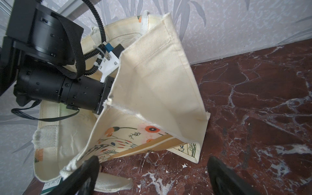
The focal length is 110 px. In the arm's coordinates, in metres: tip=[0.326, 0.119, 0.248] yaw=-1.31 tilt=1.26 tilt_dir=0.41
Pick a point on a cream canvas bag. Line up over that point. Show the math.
Cream canvas bag: at (160, 84)
Going straight down, the gripper lands at: (196, 192)
Gap right in the picture ≈ 0.005 m (measured parallel to the ground, though from here the point appears left of the landing spot)
Gap up in the picture ≈ 0.113 m
Picture right, in the arm's axes = (cos(yaw), sin(yaw)) = (cos(-1.31), sin(-1.31)) = (0.258, -0.966)
Picture up, in the arm's axes = (-sin(yaw), cos(yaw)) = (0.966, 0.258)
Move = gap right * picture right + gap up * picture up = 0.005 * (0.258, -0.966) + 0.113 * (0.966, 0.258) = (0.110, 0.024) m
New position = tip + move = (0.326, 0.119) + (0.110, 0.024) = (0.436, 0.143) m
Length of the move = sqrt(0.110^2 + 0.024^2) = 0.113 m
Already lined up (within 0.02 m)? 0.113 >= 0.02, so no
